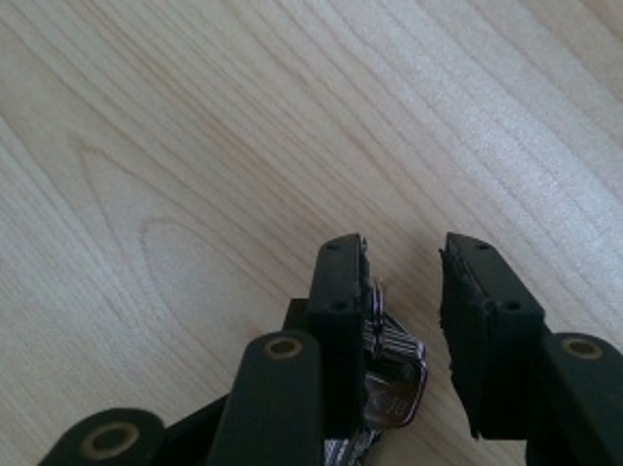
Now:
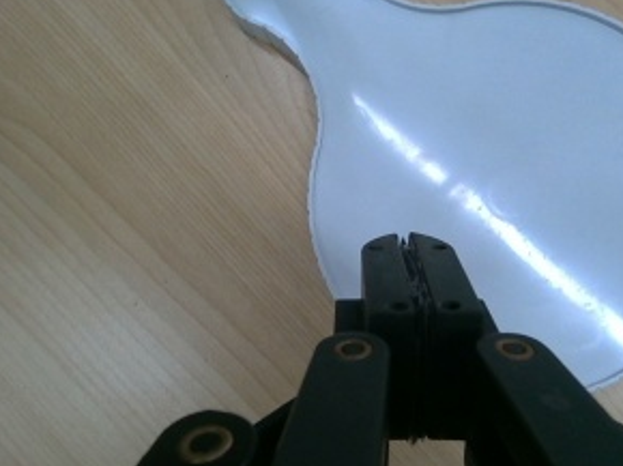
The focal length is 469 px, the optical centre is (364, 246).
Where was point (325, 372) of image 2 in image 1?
on the gripper
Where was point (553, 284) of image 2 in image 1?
out of view
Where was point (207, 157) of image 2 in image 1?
out of view
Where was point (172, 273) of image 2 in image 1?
out of view
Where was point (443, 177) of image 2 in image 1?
out of view
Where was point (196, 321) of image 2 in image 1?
out of view
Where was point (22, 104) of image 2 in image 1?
out of view
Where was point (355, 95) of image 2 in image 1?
out of view
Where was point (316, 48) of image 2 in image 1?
out of view
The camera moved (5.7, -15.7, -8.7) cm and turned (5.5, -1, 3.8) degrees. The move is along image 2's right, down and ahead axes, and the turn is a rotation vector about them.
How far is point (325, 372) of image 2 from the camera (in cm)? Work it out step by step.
Same point in image 1: it moves with the camera, so can't triangulate
Estimated depth ≈ 6.6 cm
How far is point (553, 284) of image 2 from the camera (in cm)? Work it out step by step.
Same point in image 1: out of view, so can't triangulate
Estimated depth ≈ 19.0 cm
